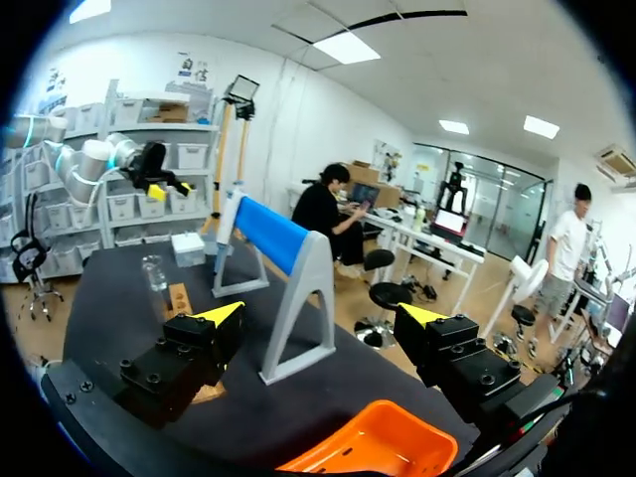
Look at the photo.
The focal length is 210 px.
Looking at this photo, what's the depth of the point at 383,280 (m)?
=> It's 1.88 m away.
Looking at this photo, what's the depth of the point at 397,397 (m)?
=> It's 0.28 m away.
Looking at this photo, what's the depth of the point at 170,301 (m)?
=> It's 0.41 m away.
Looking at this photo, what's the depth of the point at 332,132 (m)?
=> It's 3.23 m away.
